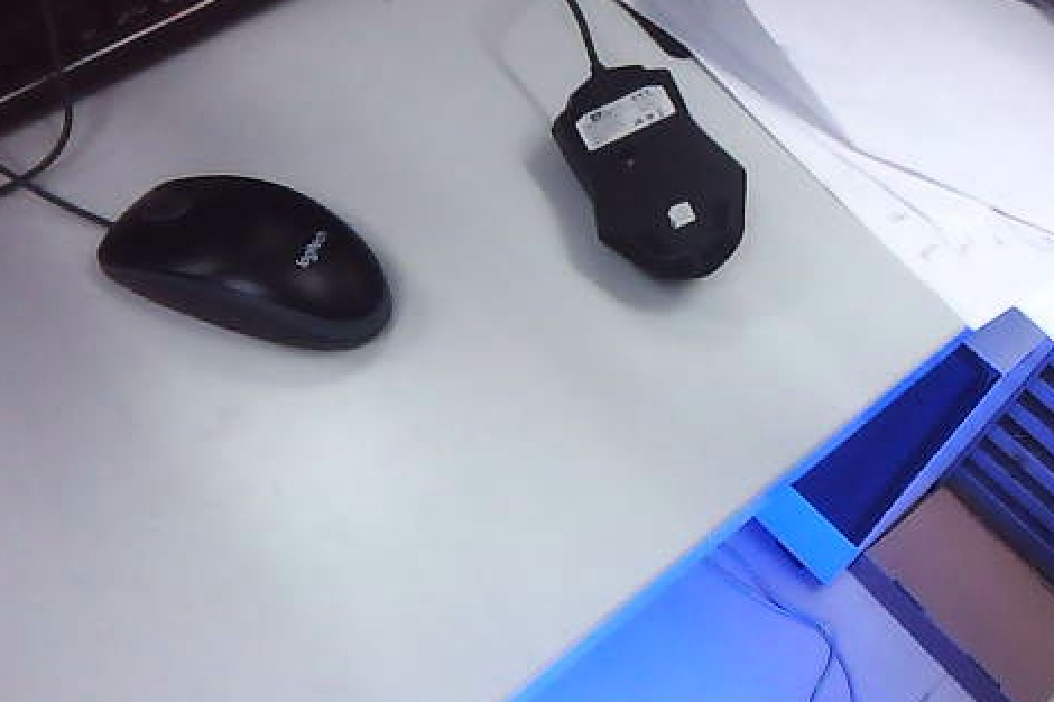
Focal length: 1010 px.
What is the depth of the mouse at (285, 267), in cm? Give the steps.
Physical size ≈ 10.6 cm
Edge pixels: (124, 213), (390, 302)
Apparent size = √((390 − 124)² + (302 − 213)²) = 280 px
Distance = focal length × physical size / apparent size = 1010 × 10.6 / 280 = 38.2 cm
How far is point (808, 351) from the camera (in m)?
0.469
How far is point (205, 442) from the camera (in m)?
0.376
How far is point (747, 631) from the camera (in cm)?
123.9
